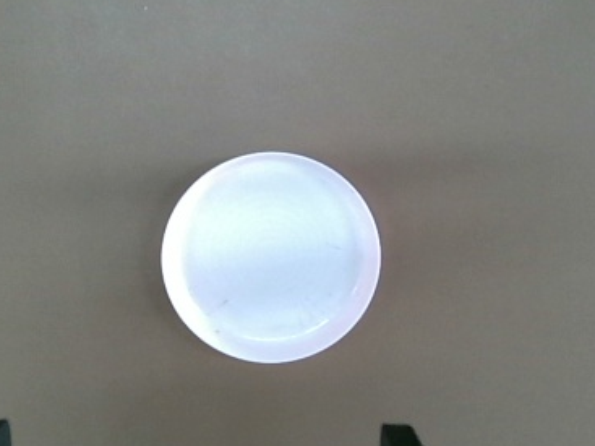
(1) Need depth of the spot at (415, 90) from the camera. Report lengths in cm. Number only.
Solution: 53.0
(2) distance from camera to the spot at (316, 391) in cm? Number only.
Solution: 58.2
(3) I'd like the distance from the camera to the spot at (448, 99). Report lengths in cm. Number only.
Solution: 53.4
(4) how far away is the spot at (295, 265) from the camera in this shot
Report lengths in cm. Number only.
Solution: 55.0
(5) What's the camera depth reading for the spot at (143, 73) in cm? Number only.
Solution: 50.8
